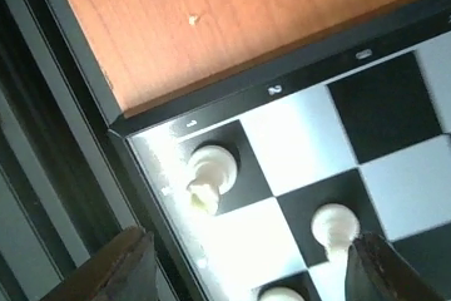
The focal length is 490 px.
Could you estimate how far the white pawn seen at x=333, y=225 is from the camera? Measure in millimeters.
168 mm.

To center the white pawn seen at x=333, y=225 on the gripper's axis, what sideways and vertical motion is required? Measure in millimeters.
Right by 27 mm / down by 45 mm.

